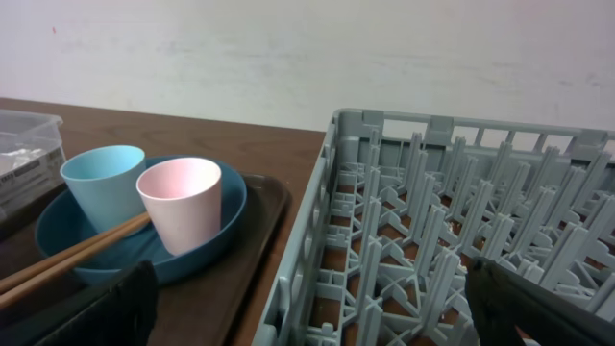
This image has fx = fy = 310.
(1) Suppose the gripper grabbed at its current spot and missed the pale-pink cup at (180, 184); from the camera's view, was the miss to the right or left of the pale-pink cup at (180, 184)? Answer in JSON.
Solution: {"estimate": "right"}
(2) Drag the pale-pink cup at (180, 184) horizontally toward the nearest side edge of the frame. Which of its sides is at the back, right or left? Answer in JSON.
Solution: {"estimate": "right"}
